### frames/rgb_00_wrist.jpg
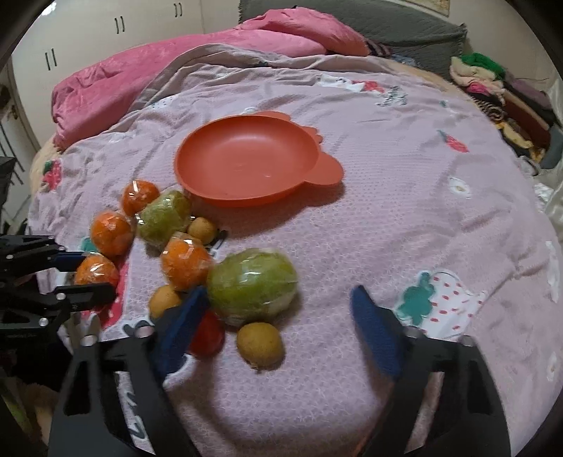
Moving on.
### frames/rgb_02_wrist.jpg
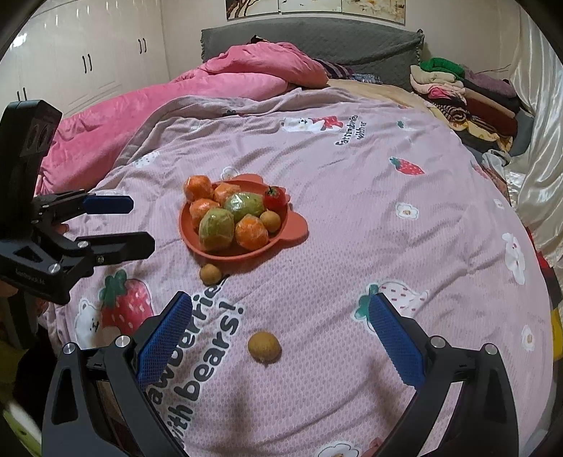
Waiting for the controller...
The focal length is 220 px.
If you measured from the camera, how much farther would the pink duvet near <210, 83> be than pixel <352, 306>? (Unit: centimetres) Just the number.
35.5
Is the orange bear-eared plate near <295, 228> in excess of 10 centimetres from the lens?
Yes.
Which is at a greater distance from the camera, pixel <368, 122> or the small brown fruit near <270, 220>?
pixel <368, 122>
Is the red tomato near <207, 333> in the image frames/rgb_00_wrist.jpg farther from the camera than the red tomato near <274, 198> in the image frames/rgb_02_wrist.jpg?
No.
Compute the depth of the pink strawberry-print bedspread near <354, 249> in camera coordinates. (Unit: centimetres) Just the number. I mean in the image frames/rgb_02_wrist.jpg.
22.2
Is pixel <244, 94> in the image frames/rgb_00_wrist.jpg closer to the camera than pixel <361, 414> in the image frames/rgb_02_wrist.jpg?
No.
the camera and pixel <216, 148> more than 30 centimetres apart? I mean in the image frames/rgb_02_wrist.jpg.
Yes.
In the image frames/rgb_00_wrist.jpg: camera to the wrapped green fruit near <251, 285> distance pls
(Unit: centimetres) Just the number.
10.3
